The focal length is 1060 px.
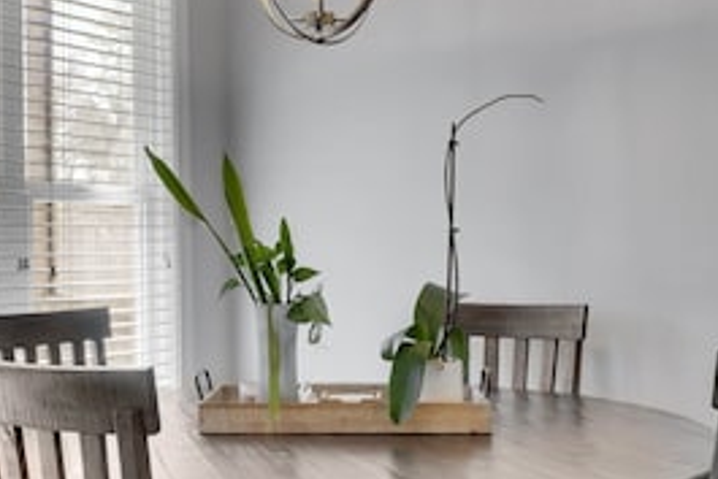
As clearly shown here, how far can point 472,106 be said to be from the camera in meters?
3.36

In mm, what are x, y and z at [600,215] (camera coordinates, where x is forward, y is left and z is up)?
(3138, -682, 68)

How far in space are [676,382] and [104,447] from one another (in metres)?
2.00

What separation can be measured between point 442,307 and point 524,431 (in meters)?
0.32

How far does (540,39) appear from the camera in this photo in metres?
3.25

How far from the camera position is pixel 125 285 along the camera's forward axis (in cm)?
353

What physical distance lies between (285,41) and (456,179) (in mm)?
858

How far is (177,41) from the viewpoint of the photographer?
370 centimetres

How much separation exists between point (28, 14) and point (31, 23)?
0.02 meters

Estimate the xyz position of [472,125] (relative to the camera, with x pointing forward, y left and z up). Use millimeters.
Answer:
(3355, -344, 351)

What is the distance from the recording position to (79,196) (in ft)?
10.9

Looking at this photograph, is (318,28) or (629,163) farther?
(629,163)

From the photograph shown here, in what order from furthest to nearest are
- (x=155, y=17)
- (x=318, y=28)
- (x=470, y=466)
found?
(x=155, y=17), (x=318, y=28), (x=470, y=466)

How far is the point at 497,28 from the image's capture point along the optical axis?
3.32 m

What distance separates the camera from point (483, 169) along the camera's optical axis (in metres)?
3.33

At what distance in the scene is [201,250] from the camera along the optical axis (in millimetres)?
3800

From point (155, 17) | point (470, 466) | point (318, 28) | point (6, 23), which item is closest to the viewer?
point (470, 466)

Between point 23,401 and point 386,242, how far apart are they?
2.15 meters

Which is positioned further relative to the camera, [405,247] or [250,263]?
[405,247]

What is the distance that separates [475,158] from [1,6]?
150 cm

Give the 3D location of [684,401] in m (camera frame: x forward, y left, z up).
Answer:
(3.01, -0.88, -0.45)

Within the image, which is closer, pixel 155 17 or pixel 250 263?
pixel 250 263

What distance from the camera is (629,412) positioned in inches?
94.0
